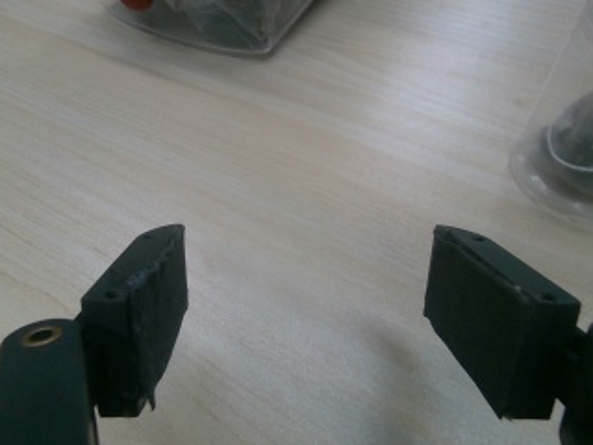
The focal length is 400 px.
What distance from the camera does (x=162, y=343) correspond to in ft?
0.251

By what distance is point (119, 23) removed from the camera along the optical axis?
0.227 m

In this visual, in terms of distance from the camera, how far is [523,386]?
69 millimetres

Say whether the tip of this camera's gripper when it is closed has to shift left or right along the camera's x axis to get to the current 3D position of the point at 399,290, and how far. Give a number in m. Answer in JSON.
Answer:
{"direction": "right", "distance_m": 0.031}

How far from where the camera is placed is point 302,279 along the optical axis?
0.132 meters

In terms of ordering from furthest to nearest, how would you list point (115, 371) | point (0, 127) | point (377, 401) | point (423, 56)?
point (423, 56) → point (0, 127) → point (377, 401) → point (115, 371)

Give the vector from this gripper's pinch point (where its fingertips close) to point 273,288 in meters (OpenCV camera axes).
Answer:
(-0.009, 0.015, 0.017)

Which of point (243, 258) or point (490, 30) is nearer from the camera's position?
point (243, 258)

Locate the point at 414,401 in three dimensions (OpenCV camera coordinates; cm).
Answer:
(3.2, 4.9, 11.2)

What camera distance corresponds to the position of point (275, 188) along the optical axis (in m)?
0.155

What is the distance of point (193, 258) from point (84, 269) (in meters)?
0.037

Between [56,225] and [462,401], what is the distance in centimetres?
14.4

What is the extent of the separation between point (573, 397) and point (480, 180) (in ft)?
0.363

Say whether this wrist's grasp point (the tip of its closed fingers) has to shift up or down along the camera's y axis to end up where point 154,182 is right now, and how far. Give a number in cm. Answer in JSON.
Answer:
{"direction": "up", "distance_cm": 2.2}

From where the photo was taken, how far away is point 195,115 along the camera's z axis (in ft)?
0.588

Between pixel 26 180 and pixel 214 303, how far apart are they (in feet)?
0.313

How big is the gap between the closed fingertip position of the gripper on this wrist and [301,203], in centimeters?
4.1

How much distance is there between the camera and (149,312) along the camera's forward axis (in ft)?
0.231

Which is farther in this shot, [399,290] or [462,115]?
[462,115]

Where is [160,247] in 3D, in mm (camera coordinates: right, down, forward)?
(-28, 5, 82)

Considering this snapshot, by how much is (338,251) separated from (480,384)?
68 mm

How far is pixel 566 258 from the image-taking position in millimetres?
142

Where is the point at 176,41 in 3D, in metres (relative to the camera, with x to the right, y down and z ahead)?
(-0.065, -0.098, 0.214)

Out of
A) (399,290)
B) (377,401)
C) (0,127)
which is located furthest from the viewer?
(0,127)

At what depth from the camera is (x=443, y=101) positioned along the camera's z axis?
0.626 ft

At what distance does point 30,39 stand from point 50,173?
0.114 m
